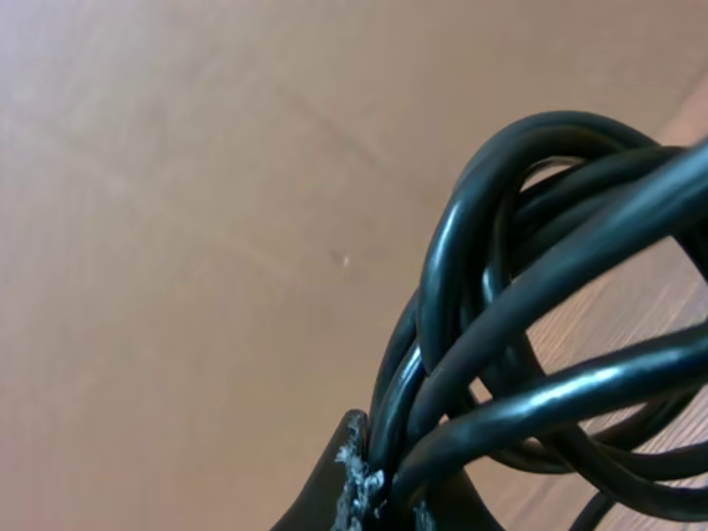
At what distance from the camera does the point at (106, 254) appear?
43.7 cm

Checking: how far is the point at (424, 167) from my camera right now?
46.2 cm

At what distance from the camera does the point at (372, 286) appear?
50.8 cm

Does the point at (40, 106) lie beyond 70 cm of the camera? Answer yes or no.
no

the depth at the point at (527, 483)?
43.4 cm

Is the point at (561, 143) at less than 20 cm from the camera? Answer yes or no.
yes

